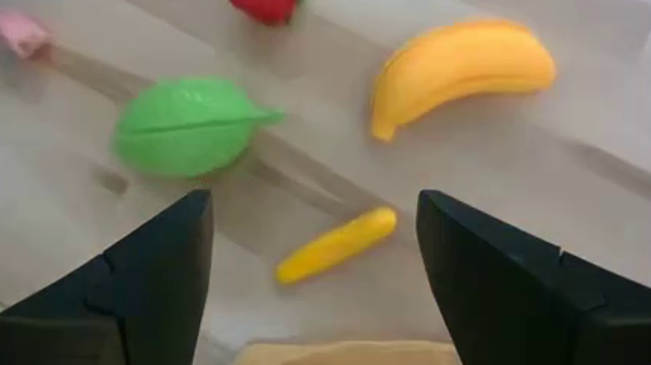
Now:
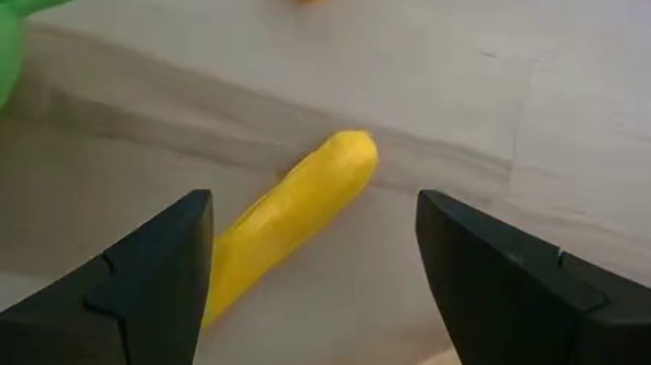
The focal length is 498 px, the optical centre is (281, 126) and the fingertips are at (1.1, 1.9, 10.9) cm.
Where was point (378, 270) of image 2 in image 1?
[388, 286]
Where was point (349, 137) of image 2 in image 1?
[383, 208]
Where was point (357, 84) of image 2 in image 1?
[397, 186]
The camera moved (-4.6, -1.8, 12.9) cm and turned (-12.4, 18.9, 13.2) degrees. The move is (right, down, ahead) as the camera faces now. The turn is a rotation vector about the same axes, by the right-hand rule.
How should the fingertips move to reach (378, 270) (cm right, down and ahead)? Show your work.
In image 1: (388, 286)
Lens distortion: small
Without the rotation = (388, 286) rotated by (12.4, -18.9, -13.2) degrees = (241, 163)
Parallax in x = 241 - 378 = -137 px
Pixels from centre = 241 - 281 = -40 px
Depth = (focal length * move right - pixels from centre * move ahead) / parallax = (498 * (-4.6) - (-40) * 12.9) / (-137) = (-2290.8 - (-516)) / (-137) = -1774.8 / (-137) = 13.0 cm
Right of the camera = (x - centre x) * depth / focal length = (378 - 281) * 13.0 / 498 = 2.5 cm
Down from the camera = (y - centre y) * depth / focal length = (270 - 126) * 13.0 / 498 = 3.8 cm
From the fingertips = (right, down, depth) - fingertips = (2.5, 3.8, 13.0) - (1.1, 1.9, 10.9) = (1.4, 1.9, 2.1) cm
Between the fingers? no
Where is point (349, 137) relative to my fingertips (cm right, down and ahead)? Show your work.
In image 1: (383, 208)
Lens distortion: small
Without the rotation = (383, 208) rotated by (12.4, -18.9, -13.2) degrees = (221, 93)
Parallax in x = 221 - 349 = -128 px
Pixels from centre = 221 - 281 = -60 px
Depth = (focal length * move right - pixels from centre * move ahead) / parallax = (498 * (-4.6) - (-60) * 12.9) / (-128) = (-2290.8 - (-774)) / (-128) = -1516.8 / (-128) = 11.8 cm
Right of the camera = (x - centre x) * depth / focal length = (349 - 281) * 11.8 / 498 = 1.6 cm
Down from the camera = (y - centre y) * depth / focal length = (137 - 126) * 11.8 / 498 = 0.3 cm
From the fingertips = (right, down, depth) - fingertips = (1.6, 0.3, 11.8) - (1.1, 1.9, 10.9) = (0.5, -1.6, 0.9) cm
Between the fingers? maybe
